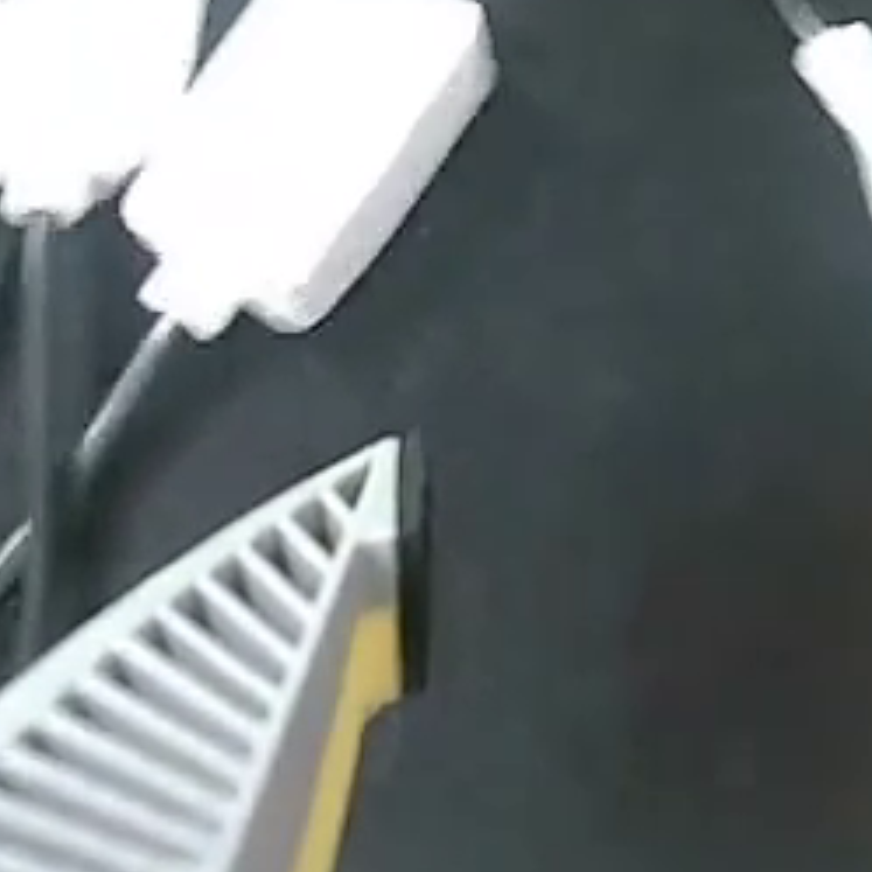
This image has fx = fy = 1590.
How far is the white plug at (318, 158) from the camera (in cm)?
22.3
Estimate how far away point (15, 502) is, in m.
0.214
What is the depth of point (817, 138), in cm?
23.3
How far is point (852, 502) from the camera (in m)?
0.209
